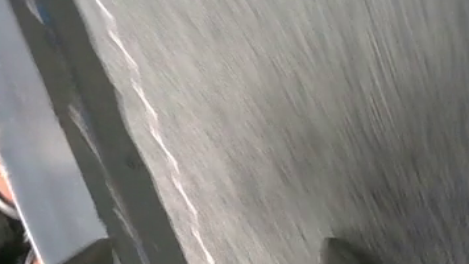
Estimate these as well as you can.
Should the end effector go left or right so it's aligned with the grey cloth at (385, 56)? Tell me briefly.
=> Going by the photo, right.
Looking down the gripper's axis, how far ahead of the tips is the grey cloth? (in centimeters) Tell me briefly.
=> 1.6cm ahead.
